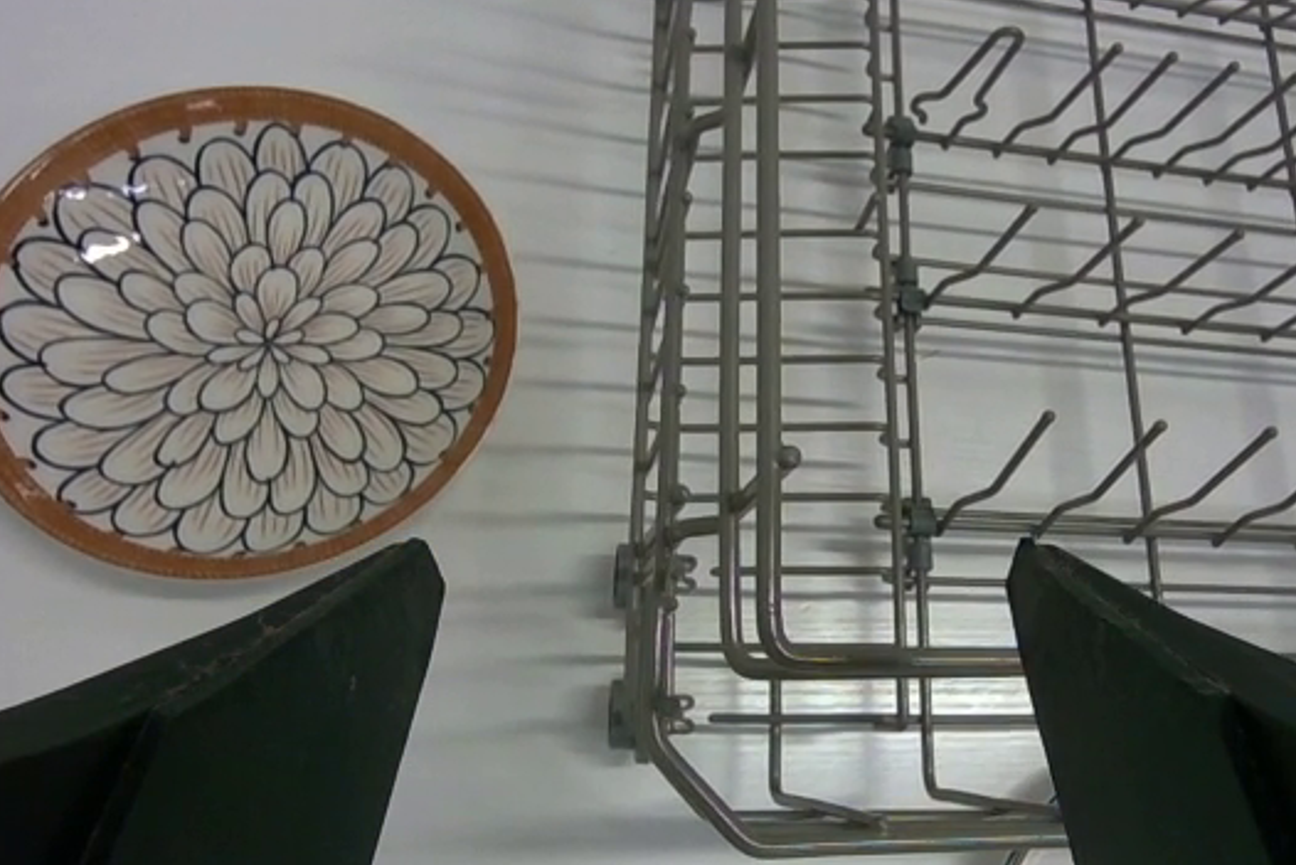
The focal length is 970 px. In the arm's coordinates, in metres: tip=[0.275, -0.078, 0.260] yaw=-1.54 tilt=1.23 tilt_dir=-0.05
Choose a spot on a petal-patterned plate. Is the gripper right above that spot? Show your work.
Petal-patterned plate: at (242, 292)
Going straight down, the gripper lands at: (602, 707)
Error right in the picture: about -0.158 m
Error up in the picture: about 0.164 m
Picture right, in the arm's axes = (cos(yaw), sin(yaw)) = (cos(-1.54), sin(-1.54)) = (0.031, -1.000)
Picture up, in the arm's axes = (-sin(yaw), cos(yaw)) = (1.000, 0.031)
Move = error right * picture right + error up * picture up = -0.158 * (0.031, -1.000) + 0.164 * (1.000, 0.031) = (0.159, 0.163) m
Goal = tip + move = (0.275, -0.078) + (0.159, 0.163) = (0.434, 0.085) m
Distance to move = sqrt(0.159^2 + 0.163^2) = 0.228 m
Lined up (within 0.02 m)? 0.228 >= 0.02, so no
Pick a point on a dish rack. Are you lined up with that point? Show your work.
Dish rack: at (1085, 220)
Going straight down, the gripper lands at: (602, 707)
Error right in the picture: about 0.229 m
Error up in the picture: about 0.241 m
Picture right, in the arm's axes = (cos(yaw), sin(yaw)) = (cos(-1.54), sin(-1.54)) = (0.031, -1.000)
Picture up, in the arm's axes = (-sin(yaw), cos(yaw)) = (1.000, 0.031)
Move = error right * picture right + error up * picture up = 0.229 * (0.031, -1.000) + 0.241 * (1.000, 0.031) = (0.248, -0.222) m
Goal = tip + move = (0.275, -0.078) + (0.248, -0.222) = (0.523, -0.300) m
Distance to move = sqrt(0.248^2 + (-0.222)^2) = 0.333 m
Lined up (within 0.02 m)? 0.333 >= 0.02, so no
